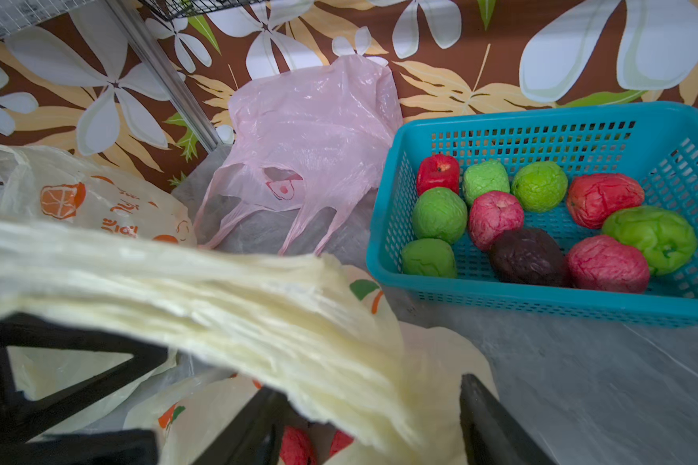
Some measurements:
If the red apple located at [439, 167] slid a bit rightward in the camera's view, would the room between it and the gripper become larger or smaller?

Larger.

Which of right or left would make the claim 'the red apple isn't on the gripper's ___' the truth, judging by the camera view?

Left.

